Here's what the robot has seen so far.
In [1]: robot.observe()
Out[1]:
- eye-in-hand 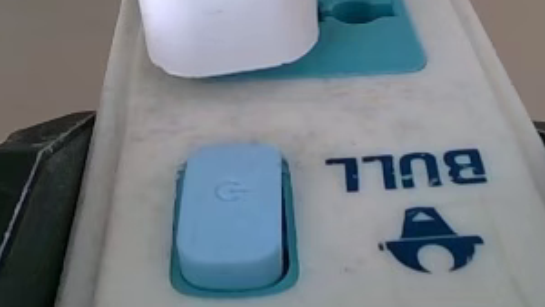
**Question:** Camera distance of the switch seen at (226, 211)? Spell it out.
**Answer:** Seven centimetres.

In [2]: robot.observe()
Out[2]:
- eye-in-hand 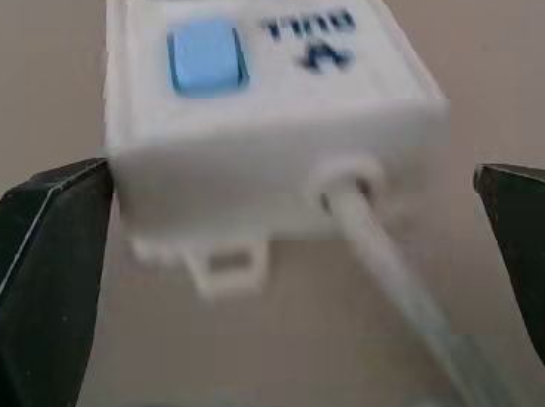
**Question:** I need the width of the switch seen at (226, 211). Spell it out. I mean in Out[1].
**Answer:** One centimetre.

